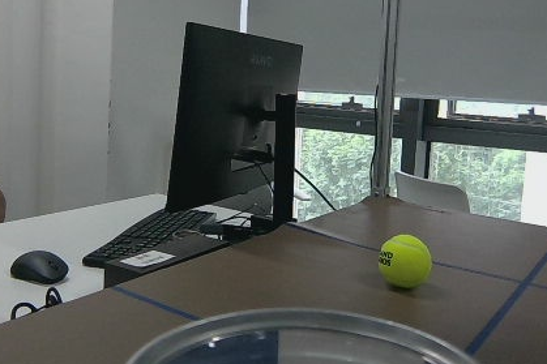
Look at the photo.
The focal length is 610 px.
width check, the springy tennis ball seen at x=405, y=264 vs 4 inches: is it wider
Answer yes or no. no
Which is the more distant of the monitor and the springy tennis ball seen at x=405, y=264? the monitor
